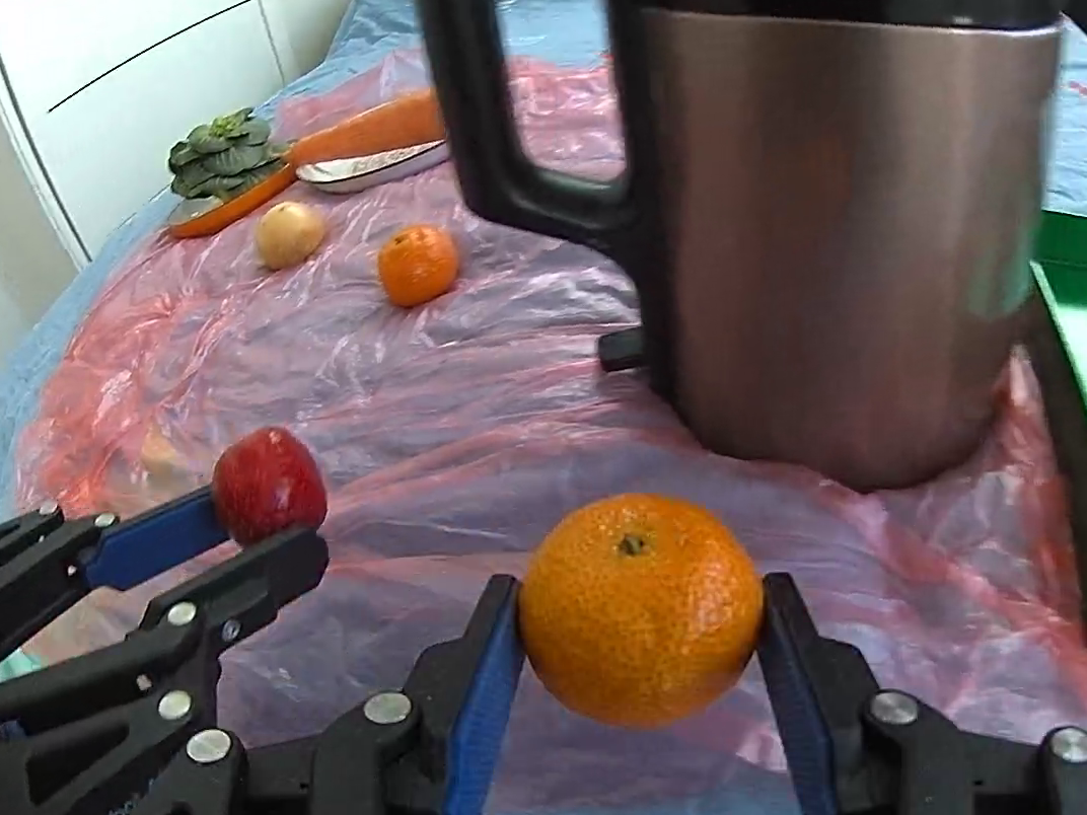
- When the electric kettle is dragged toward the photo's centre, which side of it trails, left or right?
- Right.
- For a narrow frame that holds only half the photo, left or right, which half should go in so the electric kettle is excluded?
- Left.
